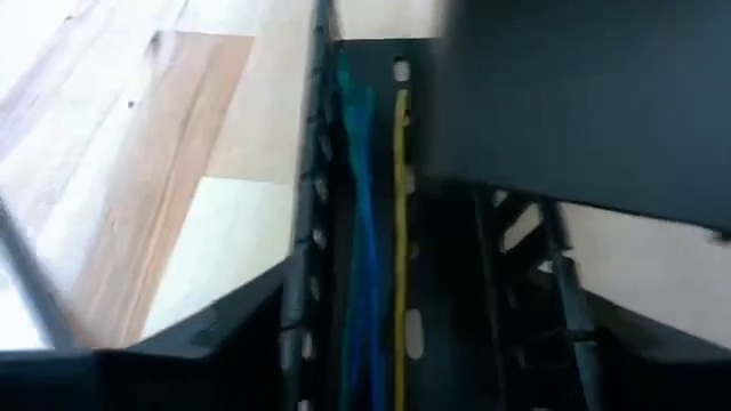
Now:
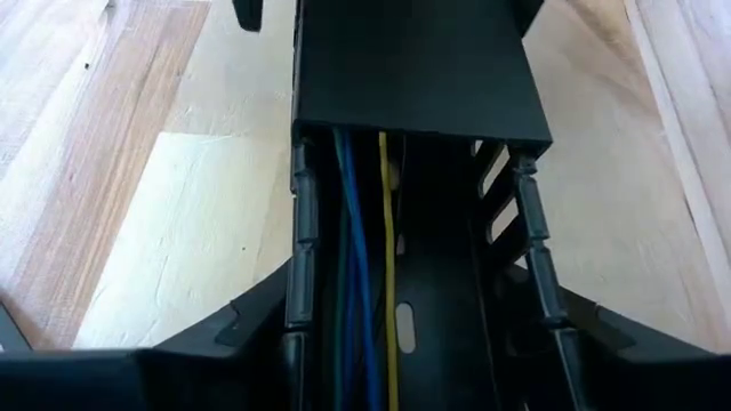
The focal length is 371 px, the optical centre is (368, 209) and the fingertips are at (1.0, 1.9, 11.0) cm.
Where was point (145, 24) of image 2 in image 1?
[189, 59]
